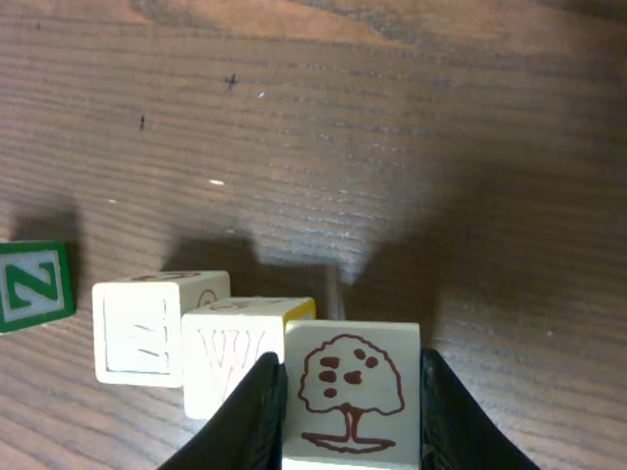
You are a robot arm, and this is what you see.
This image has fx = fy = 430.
How much distance separates the camera from point (39, 264)?
Roughly 15.8 centimetres.
I need to know which is nearer the camera, point (135, 226) or the white block at (144, 330).
It looks like the white block at (144, 330) is nearer.
distance the brown tree drawing at (350, 391) and the white block at (144, 330)
About 6.8 centimetres, straight-line.
does point (348, 313) sit further than 7 centimetres away from the lens
Write 1 for yes and 0 for no.
1
From the camera, how far is the brown tree drawing at (350, 391)?
Close to 8.7 centimetres.
Is point (328, 219) or is point (107, 25) the farther one from the camera?
It's point (107, 25).
Please determine how far apart point (324, 370) and point (39, 264) are.
The distance is about 12.3 centimetres.
